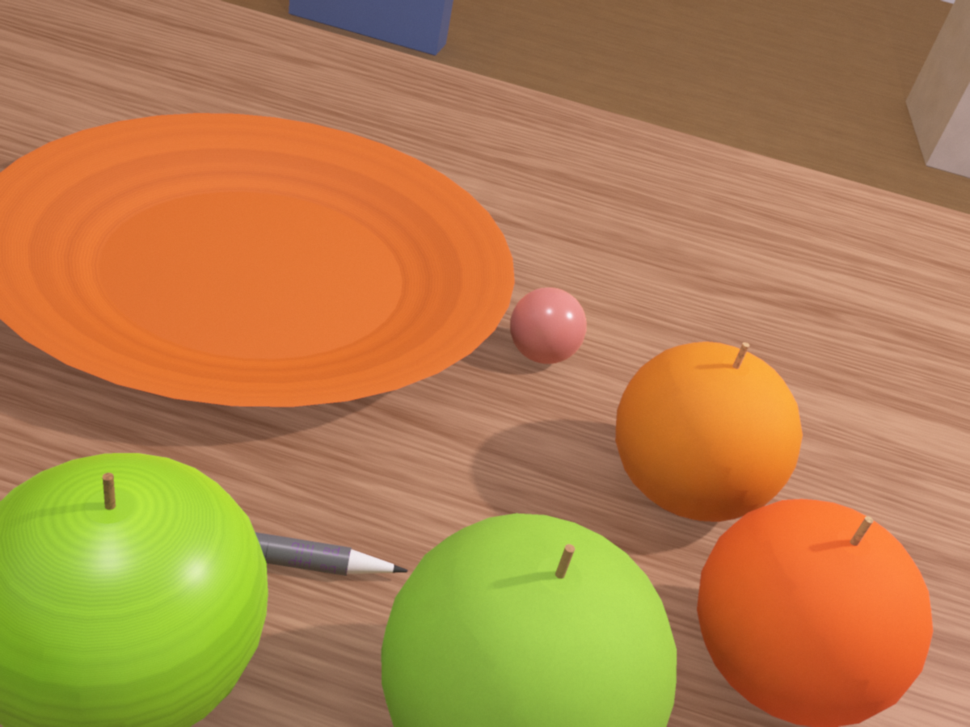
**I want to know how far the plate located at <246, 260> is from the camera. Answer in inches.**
17.1 inches.

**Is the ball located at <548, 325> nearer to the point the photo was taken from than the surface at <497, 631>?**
No.

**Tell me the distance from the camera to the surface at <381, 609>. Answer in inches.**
12.0 inches.

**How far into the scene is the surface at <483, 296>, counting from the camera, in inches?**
16.6 inches.

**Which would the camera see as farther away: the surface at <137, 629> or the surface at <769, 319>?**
The surface at <769, 319>.

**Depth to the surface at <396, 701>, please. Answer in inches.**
9.3 inches.

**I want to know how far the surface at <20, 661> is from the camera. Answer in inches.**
8.3 inches.

